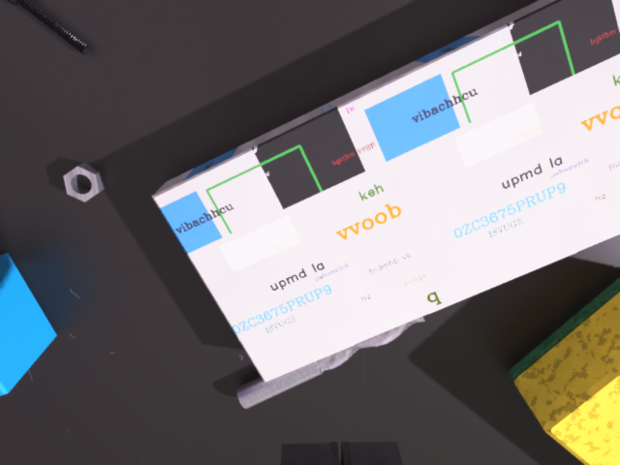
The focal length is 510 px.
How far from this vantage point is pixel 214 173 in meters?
0.19

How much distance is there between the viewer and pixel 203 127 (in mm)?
202

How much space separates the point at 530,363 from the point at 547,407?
27 mm

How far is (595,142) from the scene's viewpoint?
18.4cm

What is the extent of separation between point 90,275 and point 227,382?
81 millimetres

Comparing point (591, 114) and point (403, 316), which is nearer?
point (591, 114)

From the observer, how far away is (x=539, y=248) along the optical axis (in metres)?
0.20

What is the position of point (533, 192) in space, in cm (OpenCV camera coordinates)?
(8.4, -1.5, 19.0)

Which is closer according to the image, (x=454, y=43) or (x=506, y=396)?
(x=454, y=43)

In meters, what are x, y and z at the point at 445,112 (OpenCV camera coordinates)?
(0.048, -0.043, 0.180)

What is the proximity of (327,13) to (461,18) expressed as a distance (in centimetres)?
5.0

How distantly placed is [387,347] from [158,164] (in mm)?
133

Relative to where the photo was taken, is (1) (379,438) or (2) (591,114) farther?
(1) (379,438)

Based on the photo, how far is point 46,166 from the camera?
8.13 inches

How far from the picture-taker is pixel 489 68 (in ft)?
0.57

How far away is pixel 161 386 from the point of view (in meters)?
0.24

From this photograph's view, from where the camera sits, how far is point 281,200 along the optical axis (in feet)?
0.62
